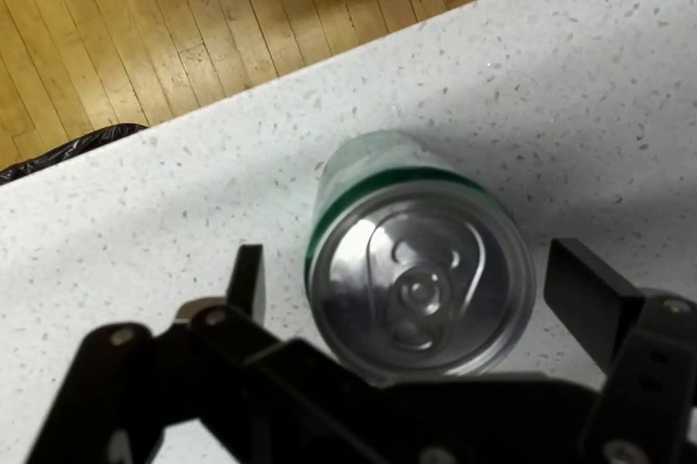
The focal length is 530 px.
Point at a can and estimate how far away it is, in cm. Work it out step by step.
Pixel: (422, 272)
Endpoints: (304, 267), (523, 240)
Size in pixels = √((523 − 304)² + (267 − 240)²) = 221 px
Actual size ≈ 5.5 cm
Distance = focal length × actual size ÷ size in pixels = 530 × 5.5 ÷ 221 = 13.2 cm
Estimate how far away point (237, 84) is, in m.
1.085
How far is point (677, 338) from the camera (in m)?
0.103
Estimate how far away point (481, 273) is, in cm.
13.1
